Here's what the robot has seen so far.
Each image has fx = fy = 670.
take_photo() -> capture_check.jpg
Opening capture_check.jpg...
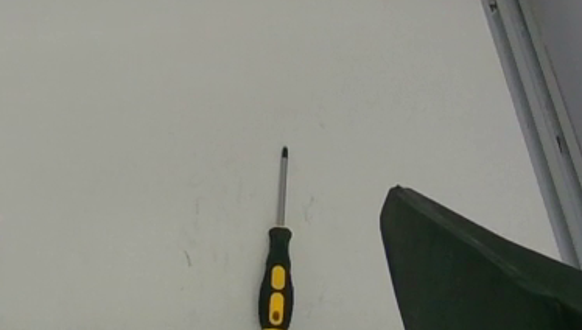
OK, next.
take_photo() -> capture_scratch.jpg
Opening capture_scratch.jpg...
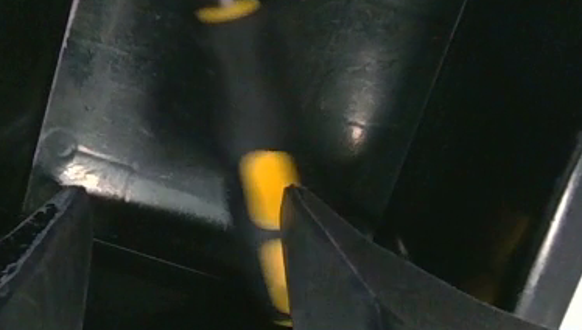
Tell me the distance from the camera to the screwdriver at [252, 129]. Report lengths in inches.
7.0 inches
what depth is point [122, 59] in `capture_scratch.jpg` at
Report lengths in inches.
6.8 inches
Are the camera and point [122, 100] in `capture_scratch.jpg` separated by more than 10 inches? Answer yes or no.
No
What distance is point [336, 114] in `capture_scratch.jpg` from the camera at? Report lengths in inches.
7.1 inches
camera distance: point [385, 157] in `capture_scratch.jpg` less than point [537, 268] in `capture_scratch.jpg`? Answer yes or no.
No
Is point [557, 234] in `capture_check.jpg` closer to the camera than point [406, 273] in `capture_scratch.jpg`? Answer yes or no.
No
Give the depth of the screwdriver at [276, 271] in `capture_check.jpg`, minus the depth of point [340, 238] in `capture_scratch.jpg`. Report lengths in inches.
15.8 inches
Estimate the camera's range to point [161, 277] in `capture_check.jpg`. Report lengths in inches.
20.4 inches
